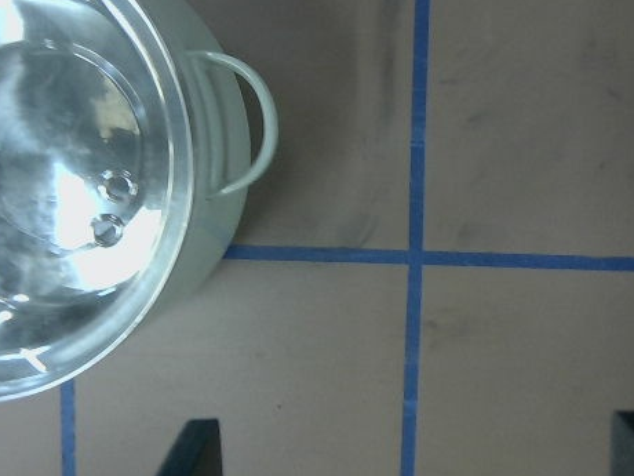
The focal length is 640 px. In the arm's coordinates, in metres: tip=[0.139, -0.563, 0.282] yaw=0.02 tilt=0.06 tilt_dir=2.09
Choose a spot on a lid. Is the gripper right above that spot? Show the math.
Lid: pixel (54, 141)
Where the gripper would land: (393, 261)
Gap right in the picture ≈ -0.177 m
Gap up in the picture ≈ 0.082 m
Picture right, in the arm's axes = (cos(yaw), sin(yaw)) = (cos(0.02), sin(0.02)) = (1.000, 0.020)
Picture up, in the arm's axes = (-sin(yaw), cos(yaw)) = (-0.020, 1.000)
Move = gap right × picture right + gap up × picture up = -0.177 × (1.000, 0.020) + 0.082 × (-0.020, 1.000) = (-0.179, 0.078) m
Goal = tip + move = (0.139, -0.563) + (-0.179, 0.078) = (-0.040, -0.485) m
Length of the move = √((-0.179)² + 0.078²) = 0.195 m
Lined up (within 0.02 m)? 0.195 ≥ 0.02, so no
